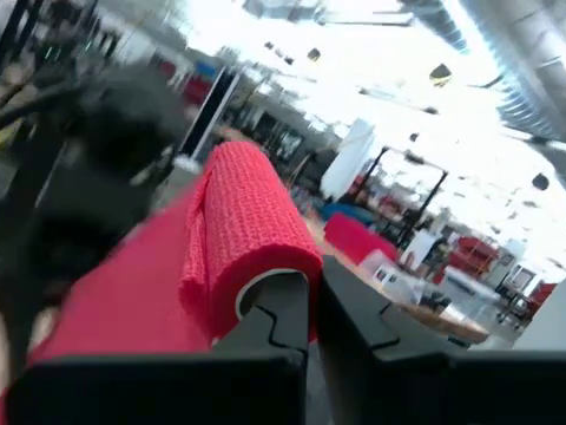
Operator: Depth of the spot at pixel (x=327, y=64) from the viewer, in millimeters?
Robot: Close to 4923 mm.
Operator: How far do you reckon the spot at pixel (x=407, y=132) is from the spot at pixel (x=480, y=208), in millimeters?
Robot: The distance is about 1175 mm.
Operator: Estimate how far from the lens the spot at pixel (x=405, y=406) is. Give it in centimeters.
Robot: The spot at pixel (x=405, y=406) sits about 5 cm away.
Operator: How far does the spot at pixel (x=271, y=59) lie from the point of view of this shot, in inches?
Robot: The spot at pixel (x=271, y=59) sits about 200 in away.
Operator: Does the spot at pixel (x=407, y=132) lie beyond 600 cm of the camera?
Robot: Nope.
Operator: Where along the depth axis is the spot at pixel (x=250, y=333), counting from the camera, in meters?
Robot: It's roughly 0.06 m from the lens.
